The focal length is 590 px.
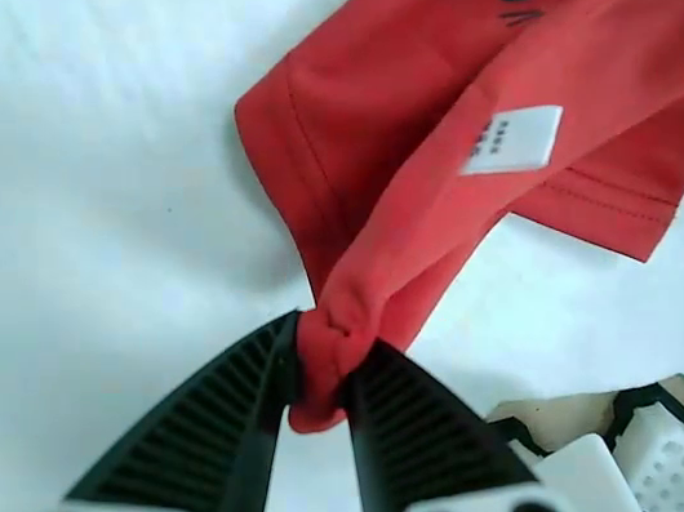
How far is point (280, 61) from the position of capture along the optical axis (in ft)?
0.482

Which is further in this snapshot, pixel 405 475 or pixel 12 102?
pixel 12 102

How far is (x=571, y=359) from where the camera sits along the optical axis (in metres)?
0.213

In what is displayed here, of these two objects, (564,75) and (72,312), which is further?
(72,312)

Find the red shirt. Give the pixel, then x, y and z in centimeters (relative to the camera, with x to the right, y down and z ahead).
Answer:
[452,186], at (2.5, -1.6, 13.1)

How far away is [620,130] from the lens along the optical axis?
14.5 centimetres

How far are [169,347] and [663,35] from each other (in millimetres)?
168

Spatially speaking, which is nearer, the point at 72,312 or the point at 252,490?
the point at 252,490

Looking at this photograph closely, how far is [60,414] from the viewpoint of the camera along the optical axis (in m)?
0.209

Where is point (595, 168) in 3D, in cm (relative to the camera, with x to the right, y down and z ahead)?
(7.0, -2.4, 16.3)

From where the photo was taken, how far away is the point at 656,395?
0.728 ft

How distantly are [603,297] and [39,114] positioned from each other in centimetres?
18.3

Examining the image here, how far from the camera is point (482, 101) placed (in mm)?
133

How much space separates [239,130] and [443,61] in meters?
0.055

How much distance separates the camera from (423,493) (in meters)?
0.082

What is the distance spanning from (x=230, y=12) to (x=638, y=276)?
15.3cm

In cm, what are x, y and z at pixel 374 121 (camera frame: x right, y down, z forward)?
(0.8, -3.4, 14.6)

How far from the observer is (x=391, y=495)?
0.083m
